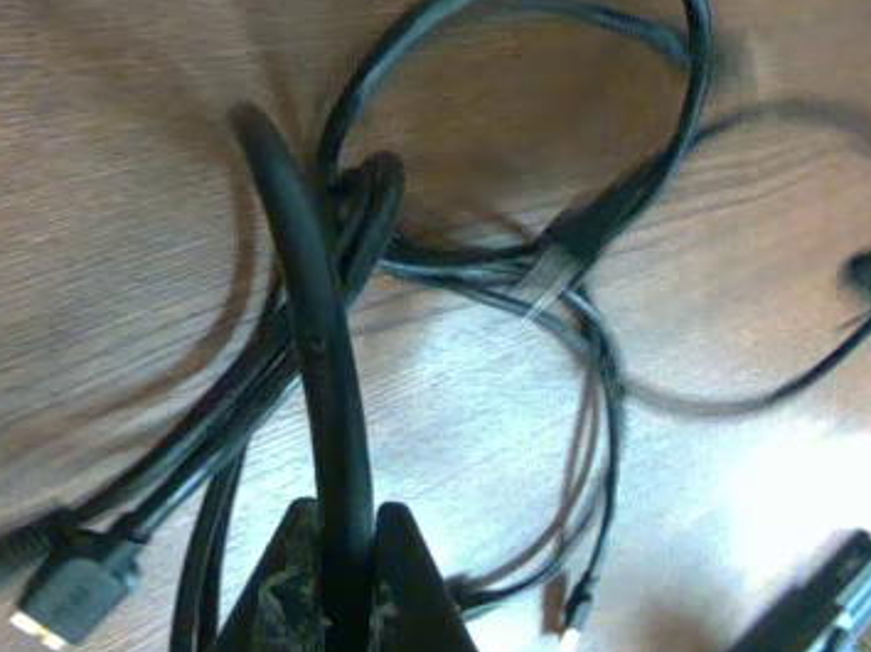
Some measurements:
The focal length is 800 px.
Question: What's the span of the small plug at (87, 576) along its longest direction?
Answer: Physically, the small plug at (87, 576) is about 35 millimeters in length.

